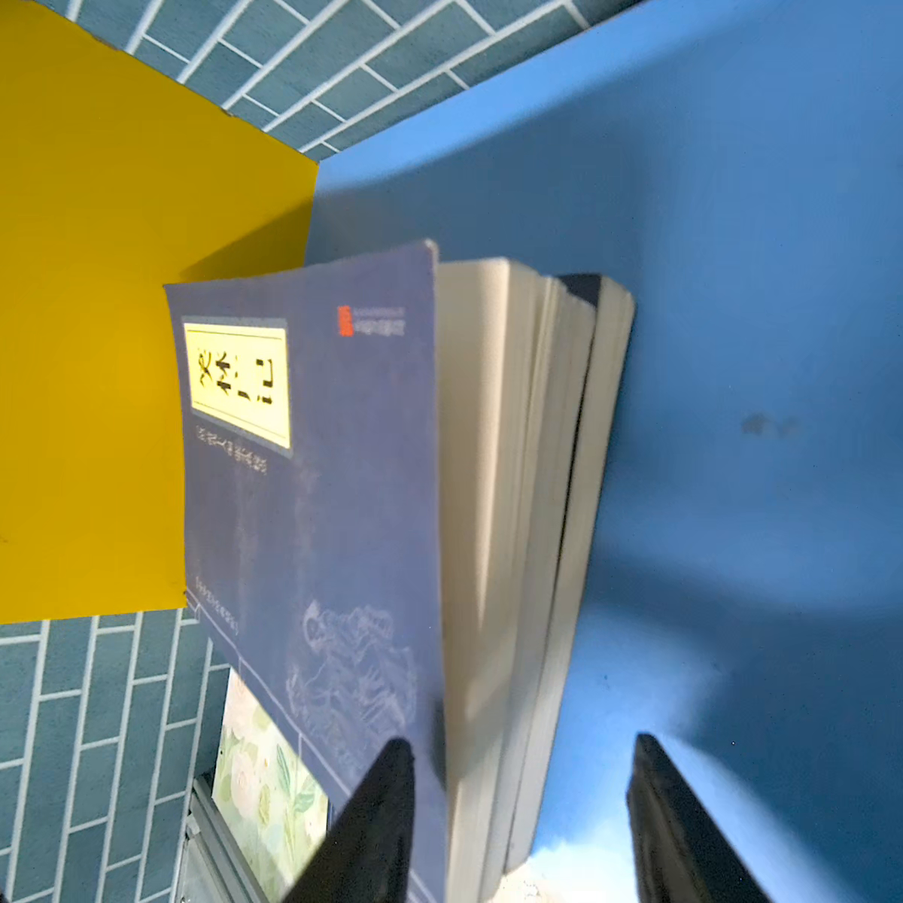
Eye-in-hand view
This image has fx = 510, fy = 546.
Only counting the approach direction, the book near [396, 390] is forward of the fingertip plane by thirty millimetres.
Of the blue cover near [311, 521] and the yellow title label, the one closer to the gripper's fingertips is the blue cover.
Relative to the end effector, the book near [396, 390] falls on the left.
